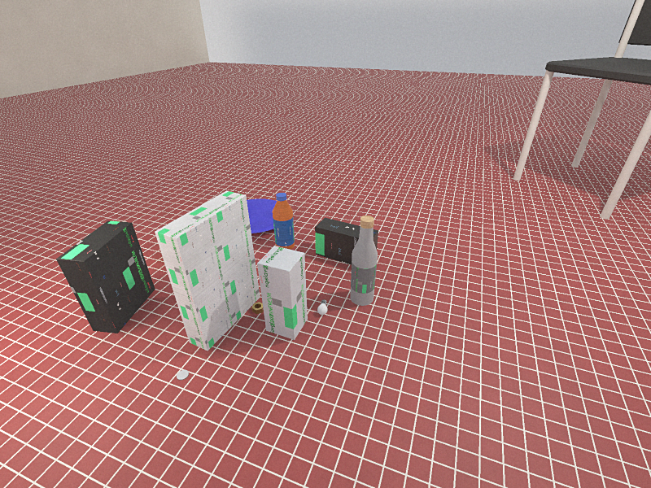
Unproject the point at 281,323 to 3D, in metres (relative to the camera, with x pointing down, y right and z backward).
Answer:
(0.174, -0.097, -0.774)

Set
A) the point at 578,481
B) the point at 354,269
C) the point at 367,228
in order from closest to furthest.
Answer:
the point at 578,481
the point at 367,228
the point at 354,269

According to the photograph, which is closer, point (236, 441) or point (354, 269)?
point (236, 441)

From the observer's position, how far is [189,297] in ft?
2.241

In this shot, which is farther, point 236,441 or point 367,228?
point 367,228

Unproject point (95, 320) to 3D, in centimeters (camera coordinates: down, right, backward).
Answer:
(17.2, -51.6, -79.0)

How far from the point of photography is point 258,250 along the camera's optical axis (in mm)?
1085

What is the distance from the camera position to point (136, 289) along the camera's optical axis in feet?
2.812

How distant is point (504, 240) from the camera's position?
3.707 feet

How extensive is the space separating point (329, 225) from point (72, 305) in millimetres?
692

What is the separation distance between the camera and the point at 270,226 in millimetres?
1192

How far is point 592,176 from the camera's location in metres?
1.574

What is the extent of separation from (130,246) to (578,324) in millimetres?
1062

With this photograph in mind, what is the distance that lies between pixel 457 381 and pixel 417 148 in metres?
1.468

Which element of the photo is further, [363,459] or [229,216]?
[229,216]

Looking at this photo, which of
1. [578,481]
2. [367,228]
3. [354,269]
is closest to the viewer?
[578,481]

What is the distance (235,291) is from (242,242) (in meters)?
0.115

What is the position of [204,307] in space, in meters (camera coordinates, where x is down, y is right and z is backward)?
(0.130, -0.246, -0.717)

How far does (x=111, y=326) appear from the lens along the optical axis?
0.793 meters

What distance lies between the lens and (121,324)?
0.814 meters

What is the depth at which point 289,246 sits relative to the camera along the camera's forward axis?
42.59 inches

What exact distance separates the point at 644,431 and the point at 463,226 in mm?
712

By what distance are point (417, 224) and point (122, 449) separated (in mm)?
1002
